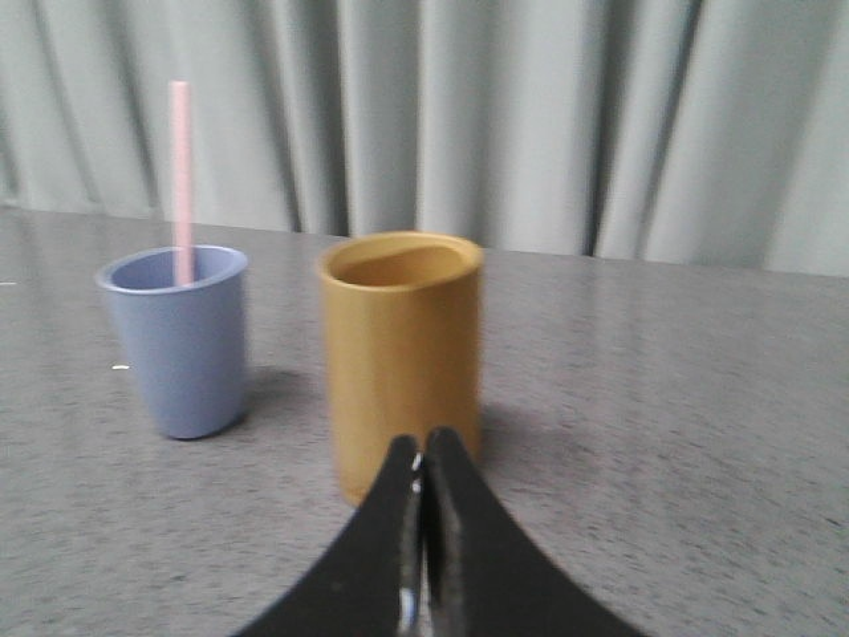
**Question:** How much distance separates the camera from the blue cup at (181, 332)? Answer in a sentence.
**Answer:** The blue cup at (181, 332) appears at a camera distance of 36.2cm.

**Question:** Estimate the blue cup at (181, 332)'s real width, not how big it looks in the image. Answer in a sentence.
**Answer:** Edge to edge, the blue cup at (181, 332) spans 7.0cm.

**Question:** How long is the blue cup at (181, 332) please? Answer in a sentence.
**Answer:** Based on the photo, the length of the blue cup at (181, 332) is estimated at 11.8cm.

